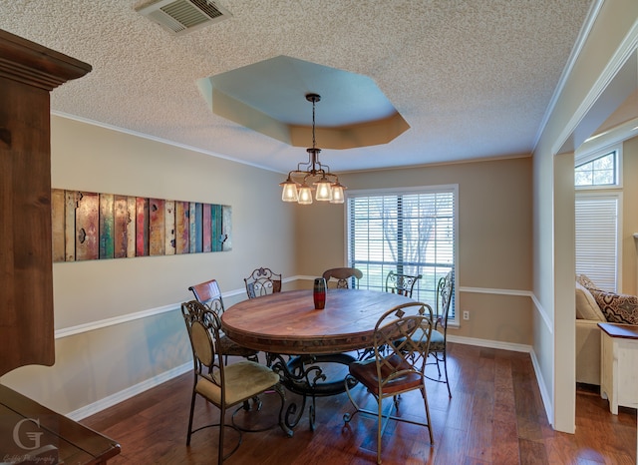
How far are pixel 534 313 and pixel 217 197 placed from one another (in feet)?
12.8

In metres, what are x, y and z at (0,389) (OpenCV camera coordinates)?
(-1.02, 0.50, 1.08)

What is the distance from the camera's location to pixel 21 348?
2.51ft

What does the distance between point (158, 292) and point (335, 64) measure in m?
2.71

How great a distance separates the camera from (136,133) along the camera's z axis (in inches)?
123

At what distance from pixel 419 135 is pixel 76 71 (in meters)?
2.95

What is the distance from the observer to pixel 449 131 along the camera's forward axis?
3141 mm

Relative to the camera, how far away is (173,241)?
11.4 ft

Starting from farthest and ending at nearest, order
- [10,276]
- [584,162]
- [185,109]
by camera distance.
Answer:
[584,162] → [185,109] → [10,276]

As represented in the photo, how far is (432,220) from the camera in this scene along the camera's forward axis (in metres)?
4.66

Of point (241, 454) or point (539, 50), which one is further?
point (241, 454)

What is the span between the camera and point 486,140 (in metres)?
3.43

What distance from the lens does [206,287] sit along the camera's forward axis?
322 centimetres

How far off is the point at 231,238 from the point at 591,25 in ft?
12.1

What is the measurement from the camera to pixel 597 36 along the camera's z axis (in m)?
1.45

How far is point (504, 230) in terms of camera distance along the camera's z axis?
4.20m

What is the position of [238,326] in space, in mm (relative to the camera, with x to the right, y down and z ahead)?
(-561, 659, 2357)

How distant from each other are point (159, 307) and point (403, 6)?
3219 millimetres

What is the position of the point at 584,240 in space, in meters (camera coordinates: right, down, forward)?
(4.07, 0.13, 5.17)

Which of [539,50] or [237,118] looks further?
[237,118]

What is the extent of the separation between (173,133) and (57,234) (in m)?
1.29

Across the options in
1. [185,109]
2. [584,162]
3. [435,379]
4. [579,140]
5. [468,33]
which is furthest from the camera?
[584,162]

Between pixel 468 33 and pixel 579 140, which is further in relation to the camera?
pixel 579 140
